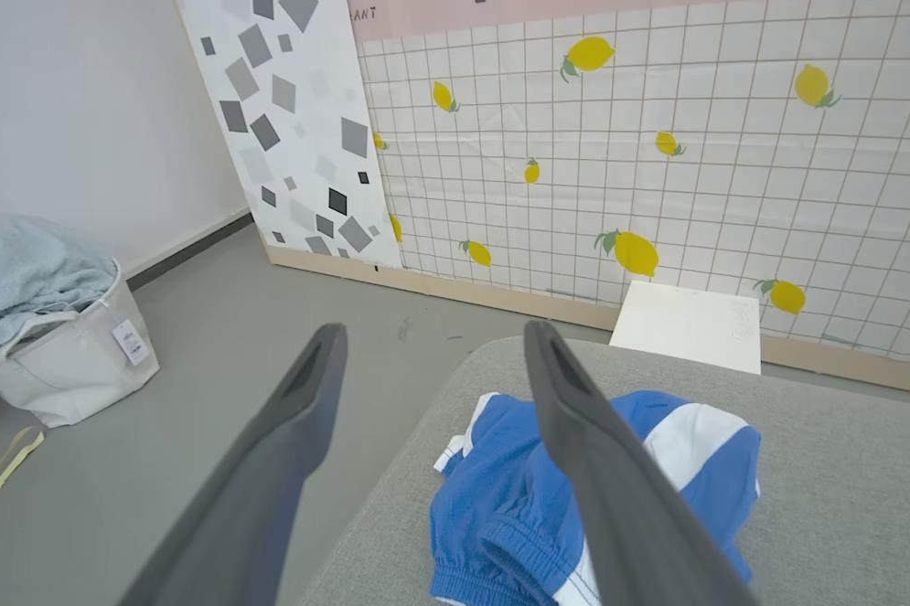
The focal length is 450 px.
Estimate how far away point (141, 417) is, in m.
1.05
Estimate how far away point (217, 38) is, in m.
1.11
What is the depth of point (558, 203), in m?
0.91
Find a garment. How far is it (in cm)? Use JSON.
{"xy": [510, 533], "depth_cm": 24.1}
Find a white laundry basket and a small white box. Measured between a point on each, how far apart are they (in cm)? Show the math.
White laundry basket: at (64, 359), depth ≈ 99.7 cm
Small white box: at (690, 327), depth ≈ 77.4 cm
Gap in the image plane ≈ 127.1 cm
Depth gap = 99.7 - 77.4 = 22.3 cm
Straight-line distance = √(gap in the image plane² + depth gap²) = √(127.1² + 22.3²) = 129.0 cm
